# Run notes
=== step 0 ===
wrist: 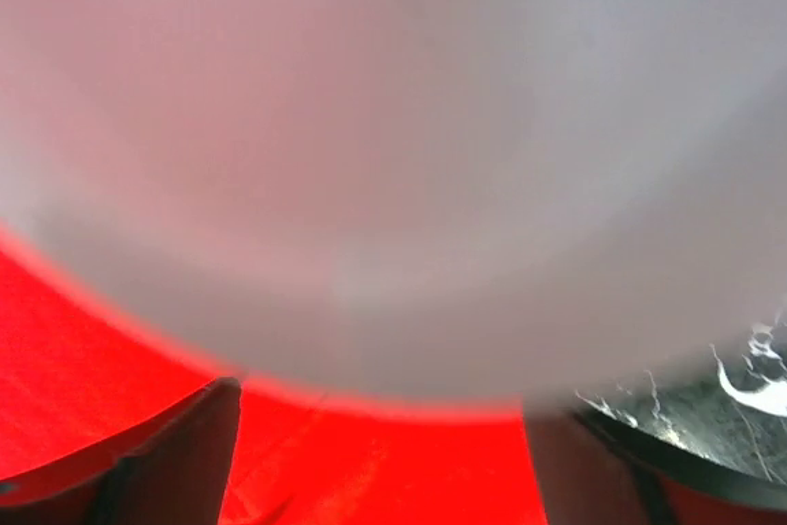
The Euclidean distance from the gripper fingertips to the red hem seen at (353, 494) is 4.4 inches.
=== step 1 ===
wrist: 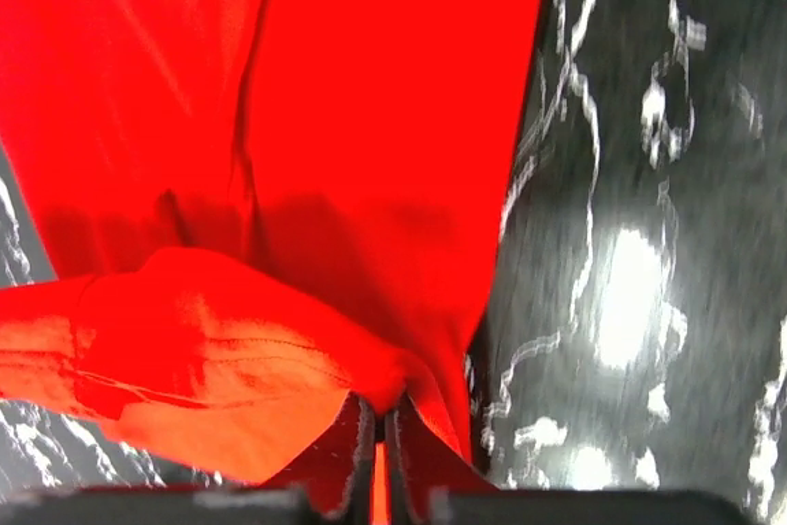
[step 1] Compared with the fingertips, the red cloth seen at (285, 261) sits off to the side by 1.6 inches left.
